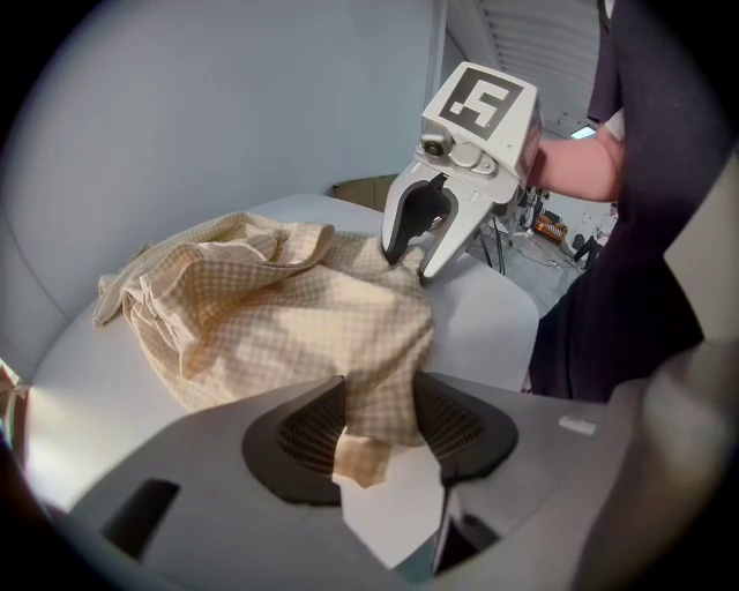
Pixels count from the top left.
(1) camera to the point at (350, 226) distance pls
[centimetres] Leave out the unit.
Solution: 28.4
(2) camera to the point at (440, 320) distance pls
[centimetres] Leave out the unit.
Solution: 14.7
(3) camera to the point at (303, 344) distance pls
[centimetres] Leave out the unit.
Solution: 10.3
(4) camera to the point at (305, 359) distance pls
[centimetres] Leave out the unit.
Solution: 9.9
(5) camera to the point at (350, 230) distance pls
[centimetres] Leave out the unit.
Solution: 27.3
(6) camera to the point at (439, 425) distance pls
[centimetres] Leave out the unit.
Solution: 6.8
